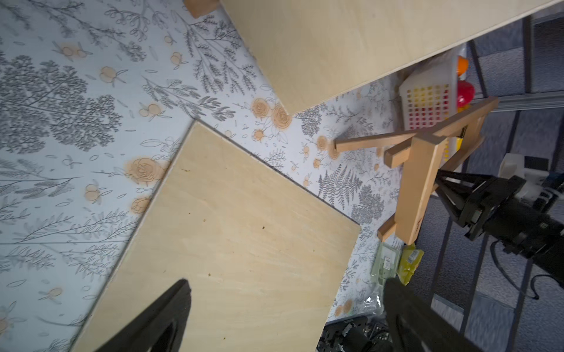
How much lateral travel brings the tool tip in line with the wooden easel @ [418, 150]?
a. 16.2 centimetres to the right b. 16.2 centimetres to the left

a. 16.2 centimetres to the right

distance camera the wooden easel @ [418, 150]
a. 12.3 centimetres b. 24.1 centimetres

b. 24.1 centimetres

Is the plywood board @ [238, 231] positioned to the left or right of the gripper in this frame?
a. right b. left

b. left

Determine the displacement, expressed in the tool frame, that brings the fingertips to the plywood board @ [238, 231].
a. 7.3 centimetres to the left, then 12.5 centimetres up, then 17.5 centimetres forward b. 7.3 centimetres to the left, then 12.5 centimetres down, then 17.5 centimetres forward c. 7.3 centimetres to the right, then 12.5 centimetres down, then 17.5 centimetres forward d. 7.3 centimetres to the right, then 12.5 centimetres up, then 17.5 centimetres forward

b. 7.3 centimetres to the left, then 12.5 centimetres down, then 17.5 centimetres forward

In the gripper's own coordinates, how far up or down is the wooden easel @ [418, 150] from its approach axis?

0.3 centimetres up

